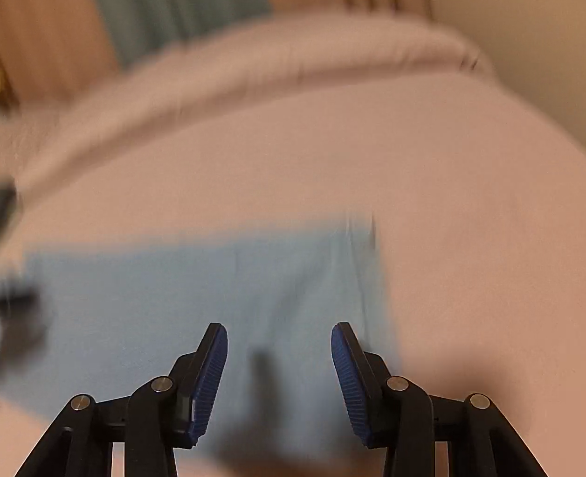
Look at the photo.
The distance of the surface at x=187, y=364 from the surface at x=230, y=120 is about 17.5 inches.
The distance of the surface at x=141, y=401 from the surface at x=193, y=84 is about 21.7 inches.
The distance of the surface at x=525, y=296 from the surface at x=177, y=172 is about 15.6 inches.
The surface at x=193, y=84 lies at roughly 18.6 inches from the camera.
